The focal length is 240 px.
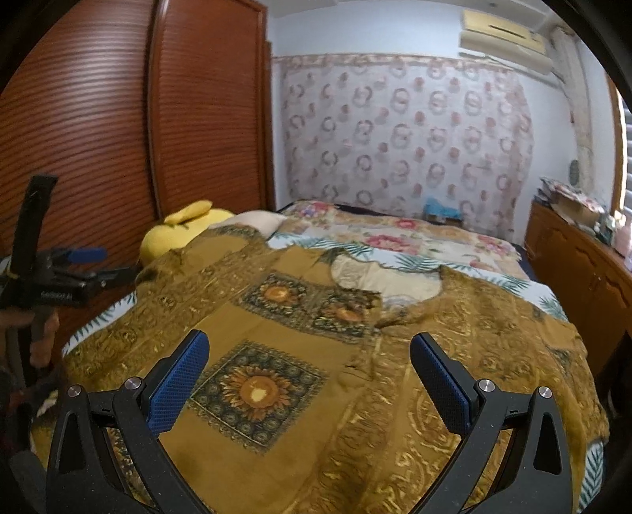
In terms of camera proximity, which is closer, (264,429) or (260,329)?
(264,429)

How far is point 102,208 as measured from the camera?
576 mm

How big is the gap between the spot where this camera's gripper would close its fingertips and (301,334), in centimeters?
12.5

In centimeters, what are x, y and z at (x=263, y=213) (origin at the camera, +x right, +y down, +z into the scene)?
(-9.4, -9.9, 49.1)

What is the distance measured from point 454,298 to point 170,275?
1.322 feet

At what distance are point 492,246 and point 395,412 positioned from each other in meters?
1.33

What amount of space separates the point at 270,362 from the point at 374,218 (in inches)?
51.20

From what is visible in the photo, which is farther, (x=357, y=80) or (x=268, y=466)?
(x=357, y=80)

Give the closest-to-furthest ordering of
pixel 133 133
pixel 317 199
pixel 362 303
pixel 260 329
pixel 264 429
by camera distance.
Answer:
pixel 264 429 → pixel 260 329 → pixel 362 303 → pixel 133 133 → pixel 317 199

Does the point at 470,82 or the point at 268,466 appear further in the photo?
the point at 470,82

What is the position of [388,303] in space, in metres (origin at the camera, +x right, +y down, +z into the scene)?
(0.096, 0.051, 0.285)

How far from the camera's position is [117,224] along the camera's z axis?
64.6cm

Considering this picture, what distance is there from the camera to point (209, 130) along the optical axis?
0.90 meters

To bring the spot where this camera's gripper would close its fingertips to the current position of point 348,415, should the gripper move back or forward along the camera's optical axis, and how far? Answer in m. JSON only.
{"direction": "forward", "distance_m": 0.027}

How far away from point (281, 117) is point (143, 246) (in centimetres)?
192.4

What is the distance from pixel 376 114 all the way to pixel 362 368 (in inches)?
81.58

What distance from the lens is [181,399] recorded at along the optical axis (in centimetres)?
7.3

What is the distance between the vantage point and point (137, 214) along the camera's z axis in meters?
0.72

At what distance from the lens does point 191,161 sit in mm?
865

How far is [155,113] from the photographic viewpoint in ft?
2.07

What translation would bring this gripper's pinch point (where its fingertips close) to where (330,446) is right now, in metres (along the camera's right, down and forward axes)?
(0.014, 0.090, 0.004)

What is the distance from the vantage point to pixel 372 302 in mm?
286

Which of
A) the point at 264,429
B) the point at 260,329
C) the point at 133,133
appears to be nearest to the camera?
the point at 264,429

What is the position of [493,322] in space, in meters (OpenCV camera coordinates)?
(0.232, 0.075, 0.235)

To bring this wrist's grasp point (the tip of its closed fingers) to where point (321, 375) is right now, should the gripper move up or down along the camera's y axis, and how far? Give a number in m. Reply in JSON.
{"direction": "down", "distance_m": 0.064}

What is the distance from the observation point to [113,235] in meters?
0.64

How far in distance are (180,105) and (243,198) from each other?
60.4 cm
